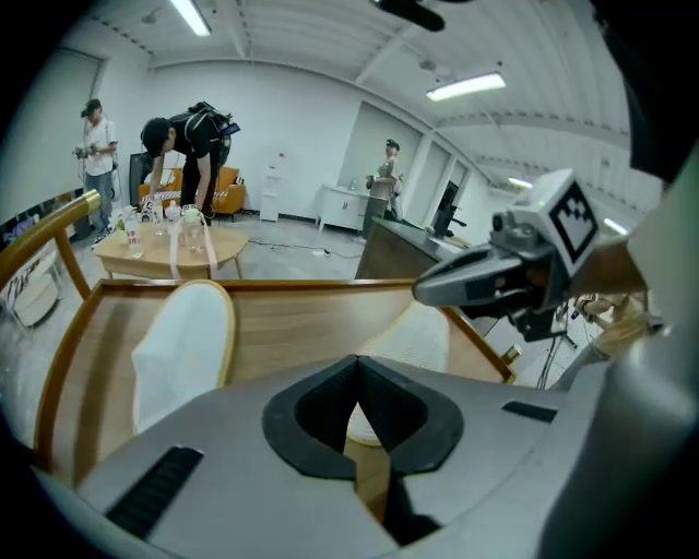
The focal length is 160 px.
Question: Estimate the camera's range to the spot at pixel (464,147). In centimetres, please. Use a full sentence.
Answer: The z-distance from the camera to the spot at pixel (464,147) is 278.0 centimetres.

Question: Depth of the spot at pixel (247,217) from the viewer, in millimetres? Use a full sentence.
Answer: The camera sees the spot at pixel (247,217) at a depth of 2323 millimetres.

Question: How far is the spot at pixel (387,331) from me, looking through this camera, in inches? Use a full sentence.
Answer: The depth of the spot at pixel (387,331) is 8.5 inches.

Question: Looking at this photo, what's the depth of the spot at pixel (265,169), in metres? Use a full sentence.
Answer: The depth of the spot at pixel (265,169) is 2.091 metres.

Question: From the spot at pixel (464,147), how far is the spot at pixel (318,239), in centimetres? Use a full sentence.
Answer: From the spot at pixel (464,147) to the spot at pixel (318,239) it is 393.5 centimetres.

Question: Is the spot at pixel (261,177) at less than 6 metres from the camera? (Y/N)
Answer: Y

